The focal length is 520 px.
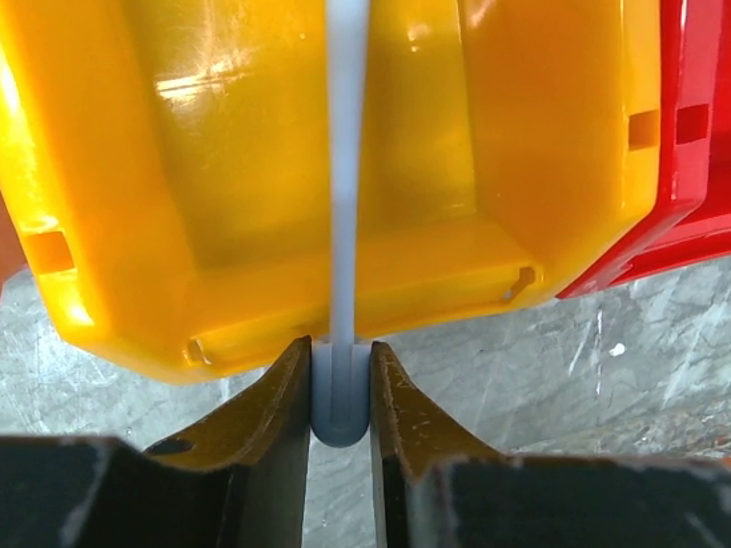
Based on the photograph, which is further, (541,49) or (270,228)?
(270,228)

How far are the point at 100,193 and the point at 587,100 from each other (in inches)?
3.97

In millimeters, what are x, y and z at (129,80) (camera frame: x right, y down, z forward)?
(-62, -51, 137)

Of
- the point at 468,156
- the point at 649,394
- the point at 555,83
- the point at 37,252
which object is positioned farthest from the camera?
the point at 649,394

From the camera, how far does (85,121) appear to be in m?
0.102

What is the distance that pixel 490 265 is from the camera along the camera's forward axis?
0.149m

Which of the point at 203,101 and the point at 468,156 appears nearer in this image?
the point at 203,101

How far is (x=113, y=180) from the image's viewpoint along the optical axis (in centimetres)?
11.2

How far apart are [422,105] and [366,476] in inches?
5.73

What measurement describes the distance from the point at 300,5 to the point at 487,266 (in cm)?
9.3

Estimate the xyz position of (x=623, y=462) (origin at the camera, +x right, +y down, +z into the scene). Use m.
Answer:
(0.017, 0.012, 0.033)

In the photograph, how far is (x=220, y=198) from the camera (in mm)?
165

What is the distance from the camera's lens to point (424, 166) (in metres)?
0.175

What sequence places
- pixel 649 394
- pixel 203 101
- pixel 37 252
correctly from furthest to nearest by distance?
pixel 649 394, pixel 203 101, pixel 37 252

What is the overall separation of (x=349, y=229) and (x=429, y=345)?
84mm

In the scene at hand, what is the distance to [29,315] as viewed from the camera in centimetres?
16.8

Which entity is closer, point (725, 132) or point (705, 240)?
point (705, 240)

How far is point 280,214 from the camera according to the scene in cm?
17.1

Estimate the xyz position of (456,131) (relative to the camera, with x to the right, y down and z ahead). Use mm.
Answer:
(30, -47, 173)

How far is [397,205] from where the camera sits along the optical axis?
17.7cm

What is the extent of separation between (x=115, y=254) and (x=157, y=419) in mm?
104

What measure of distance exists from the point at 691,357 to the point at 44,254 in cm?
24.2

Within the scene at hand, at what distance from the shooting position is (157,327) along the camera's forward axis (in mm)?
120
